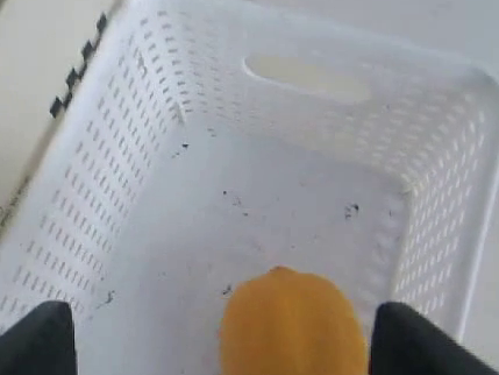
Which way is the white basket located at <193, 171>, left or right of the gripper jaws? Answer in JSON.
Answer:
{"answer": "left"}
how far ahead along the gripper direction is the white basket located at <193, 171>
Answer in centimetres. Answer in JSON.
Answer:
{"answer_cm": 17.2}
